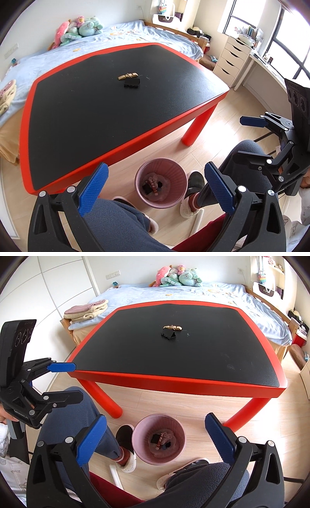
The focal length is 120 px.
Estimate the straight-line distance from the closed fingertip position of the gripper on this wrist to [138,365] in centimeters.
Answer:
16.9

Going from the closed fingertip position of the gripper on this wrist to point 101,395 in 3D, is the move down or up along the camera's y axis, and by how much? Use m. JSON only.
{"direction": "down", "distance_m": 0.030}

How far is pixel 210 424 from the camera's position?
9.7 centimetres

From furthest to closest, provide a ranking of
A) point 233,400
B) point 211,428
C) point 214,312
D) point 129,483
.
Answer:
point 233,400 > point 129,483 > point 214,312 > point 211,428

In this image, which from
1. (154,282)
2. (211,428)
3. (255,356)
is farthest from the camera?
(154,282)

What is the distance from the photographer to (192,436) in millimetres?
572

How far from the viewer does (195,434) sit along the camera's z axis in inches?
22.74

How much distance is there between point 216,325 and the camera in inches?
13.06

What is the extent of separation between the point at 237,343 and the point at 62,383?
143.1cm

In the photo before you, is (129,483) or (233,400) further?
(233,400)

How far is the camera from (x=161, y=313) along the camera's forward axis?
1.432 ft

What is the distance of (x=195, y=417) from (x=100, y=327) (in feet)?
2.24

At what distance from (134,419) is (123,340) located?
492 mm

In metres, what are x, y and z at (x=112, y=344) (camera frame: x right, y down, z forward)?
(-0.137, -0.121, 0.355)

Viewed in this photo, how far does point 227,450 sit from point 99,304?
1.06 meters

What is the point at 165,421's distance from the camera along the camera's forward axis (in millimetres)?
515

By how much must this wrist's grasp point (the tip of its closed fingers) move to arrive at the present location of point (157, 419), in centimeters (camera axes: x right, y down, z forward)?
(0.9, 12.9, 37.0)

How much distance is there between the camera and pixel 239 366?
0.729ft

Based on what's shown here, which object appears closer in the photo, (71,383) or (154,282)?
(71,383)

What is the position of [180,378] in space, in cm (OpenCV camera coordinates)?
(5.1, -0.7, 23.5)

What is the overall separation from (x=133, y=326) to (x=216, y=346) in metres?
0.29

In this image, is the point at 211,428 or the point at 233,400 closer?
the point at 211,428

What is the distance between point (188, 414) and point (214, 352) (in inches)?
18.63

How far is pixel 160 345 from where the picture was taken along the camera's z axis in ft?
1.00

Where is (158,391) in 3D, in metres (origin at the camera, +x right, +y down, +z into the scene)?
(0.027, 0.067, 0.771)

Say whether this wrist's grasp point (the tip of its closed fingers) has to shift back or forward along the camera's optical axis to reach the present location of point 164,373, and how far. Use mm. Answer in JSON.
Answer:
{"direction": "forward", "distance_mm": 118}

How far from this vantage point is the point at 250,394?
0.678 feet
